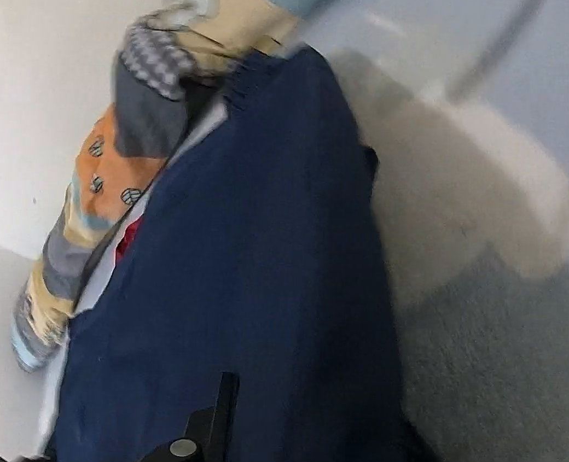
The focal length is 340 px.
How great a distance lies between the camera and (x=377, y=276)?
110mm

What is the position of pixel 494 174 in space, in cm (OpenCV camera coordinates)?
(7.3, -2.3, 10.1)

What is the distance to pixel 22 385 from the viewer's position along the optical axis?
871 mm

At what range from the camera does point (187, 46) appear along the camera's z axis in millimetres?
330

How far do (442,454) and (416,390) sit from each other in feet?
0.073

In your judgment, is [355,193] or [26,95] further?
[26,95]

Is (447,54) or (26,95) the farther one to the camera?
(26,95)

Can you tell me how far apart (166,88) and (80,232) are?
35.0 cm

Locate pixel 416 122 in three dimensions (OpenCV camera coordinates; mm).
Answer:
(58, -50, 137)

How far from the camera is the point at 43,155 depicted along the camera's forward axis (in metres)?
0.936

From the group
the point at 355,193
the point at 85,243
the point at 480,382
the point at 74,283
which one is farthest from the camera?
the point at 74,283

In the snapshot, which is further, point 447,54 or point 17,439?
point 17,439

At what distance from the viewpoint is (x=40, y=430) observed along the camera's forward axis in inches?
31.75

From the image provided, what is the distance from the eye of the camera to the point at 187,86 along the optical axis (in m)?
0.354

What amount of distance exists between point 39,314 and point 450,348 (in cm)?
97.7

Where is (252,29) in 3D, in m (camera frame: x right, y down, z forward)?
(-0.028, -0.219, 0.315)

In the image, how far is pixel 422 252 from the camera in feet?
0.364

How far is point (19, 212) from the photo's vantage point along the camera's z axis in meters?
1.059

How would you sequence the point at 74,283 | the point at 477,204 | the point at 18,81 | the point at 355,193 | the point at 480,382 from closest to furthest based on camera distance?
the point at 480,382, the point at 477,204, the point at 355,193, the point at 74,283, the point at 18,81

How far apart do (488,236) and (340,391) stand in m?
0.067

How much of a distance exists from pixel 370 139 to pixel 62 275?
0.704m

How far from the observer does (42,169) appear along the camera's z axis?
974 millimetres

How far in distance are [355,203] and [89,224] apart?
0.547 meters
